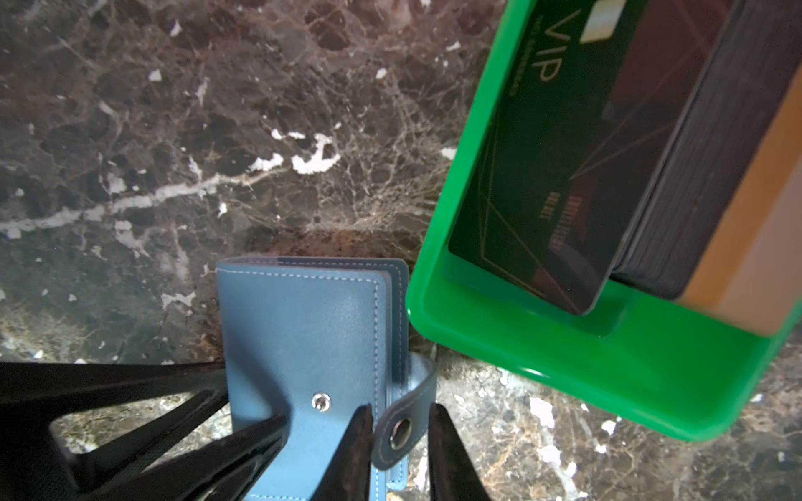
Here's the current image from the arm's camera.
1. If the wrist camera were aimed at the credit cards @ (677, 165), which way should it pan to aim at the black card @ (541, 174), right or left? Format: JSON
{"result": "left"}
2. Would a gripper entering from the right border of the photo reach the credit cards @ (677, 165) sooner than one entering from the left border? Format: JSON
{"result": "yes"}
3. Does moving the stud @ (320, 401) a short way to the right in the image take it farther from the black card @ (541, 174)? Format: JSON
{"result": "no"}
